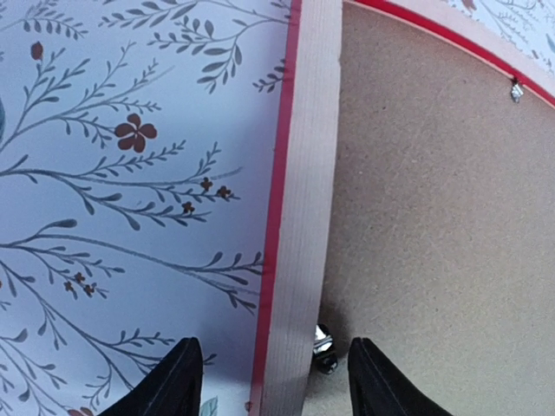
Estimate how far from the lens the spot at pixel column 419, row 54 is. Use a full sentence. Relative to the camera, the spot at pixel column 419, row 54 sits at a depth of 11.3 cm.
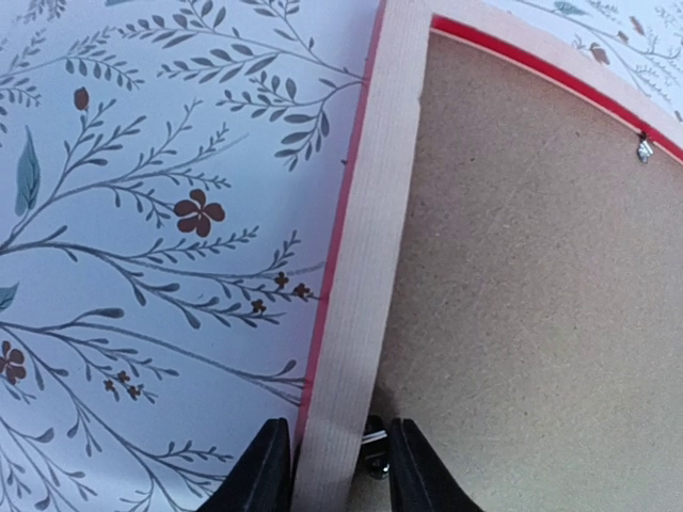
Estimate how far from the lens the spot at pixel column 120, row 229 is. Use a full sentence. Relative to the camera, the spot at pixel column 120, row 229 sits at a depth of 9.8 cm.
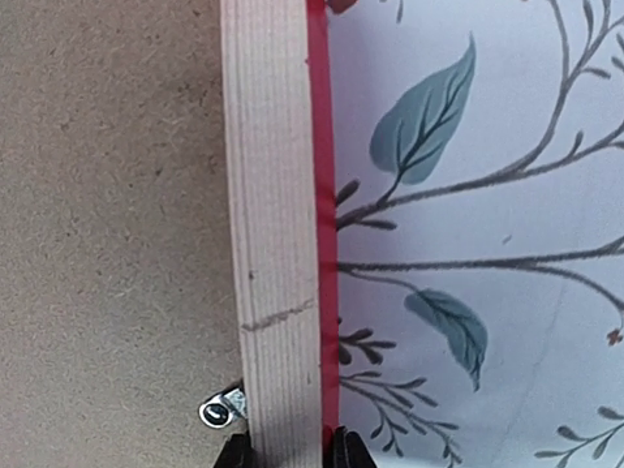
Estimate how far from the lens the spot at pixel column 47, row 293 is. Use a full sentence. Relative to the camera, the spot at pixel column 47, row 293 sits at a depth of 11.1 cm.
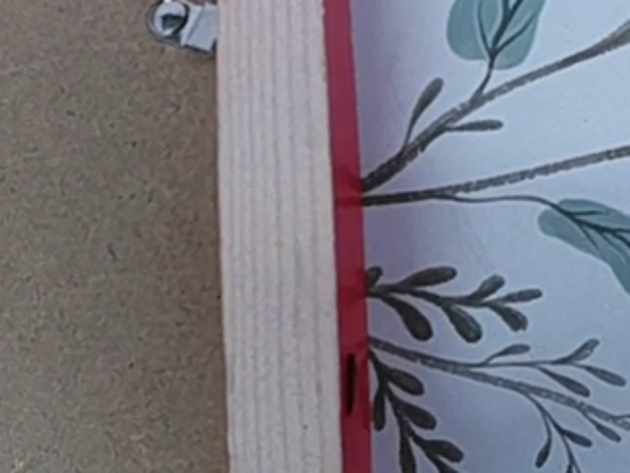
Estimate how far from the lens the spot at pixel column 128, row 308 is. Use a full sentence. Relative to the camera, the spot at pixel column 128, row 308 sits at a depth of 10.4 cm.
